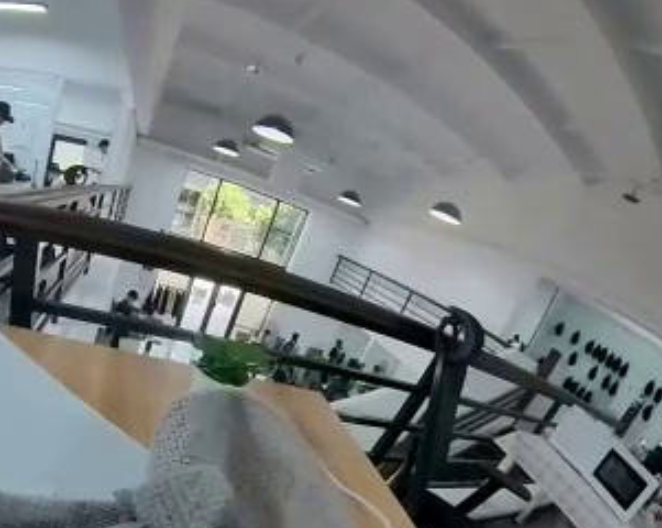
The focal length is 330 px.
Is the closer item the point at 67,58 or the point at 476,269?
the point at 67,58

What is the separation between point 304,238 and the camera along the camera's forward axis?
311.81 inches

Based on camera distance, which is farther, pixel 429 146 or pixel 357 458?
pixel 429 146

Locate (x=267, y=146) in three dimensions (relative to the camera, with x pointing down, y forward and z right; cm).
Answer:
(-241.9, 696.1, -116.5)

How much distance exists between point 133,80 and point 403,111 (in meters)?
3.772

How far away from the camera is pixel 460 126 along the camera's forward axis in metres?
5.291

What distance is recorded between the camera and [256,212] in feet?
24.234

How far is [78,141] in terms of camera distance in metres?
4.190

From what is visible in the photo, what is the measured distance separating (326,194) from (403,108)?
2.858m

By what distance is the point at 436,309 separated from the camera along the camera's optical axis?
21.990 feet

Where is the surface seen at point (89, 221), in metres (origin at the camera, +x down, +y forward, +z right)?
(-0.132, 0.647, -0.532)

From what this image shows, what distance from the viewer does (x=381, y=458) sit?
135.9cm

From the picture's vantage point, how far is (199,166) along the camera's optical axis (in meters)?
6.613

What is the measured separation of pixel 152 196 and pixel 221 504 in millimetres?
7371

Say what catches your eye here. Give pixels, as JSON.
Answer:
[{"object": "grey cloth", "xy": [223, 465]}]

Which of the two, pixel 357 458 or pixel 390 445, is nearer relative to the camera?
pixel 357 458

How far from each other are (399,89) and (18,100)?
17.086 feet

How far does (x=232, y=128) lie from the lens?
21.490 ft
